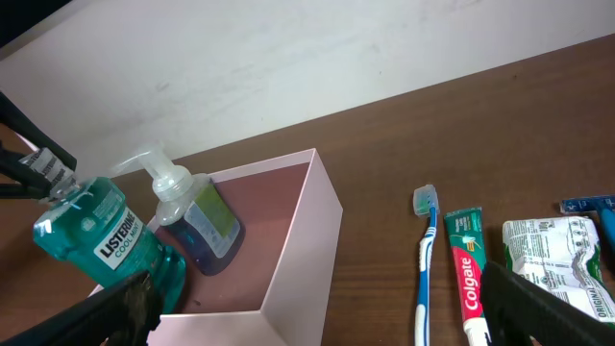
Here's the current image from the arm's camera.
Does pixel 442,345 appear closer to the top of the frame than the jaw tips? no
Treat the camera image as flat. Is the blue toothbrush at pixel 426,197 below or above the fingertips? above
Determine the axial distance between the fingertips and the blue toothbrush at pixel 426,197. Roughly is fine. about 0.22 m
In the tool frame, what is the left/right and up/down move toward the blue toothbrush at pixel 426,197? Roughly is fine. right: 0.13 m and down: 0.09 m
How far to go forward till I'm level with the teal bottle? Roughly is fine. about 0.13 m
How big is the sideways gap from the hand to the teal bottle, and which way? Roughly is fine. left: 0.17 m
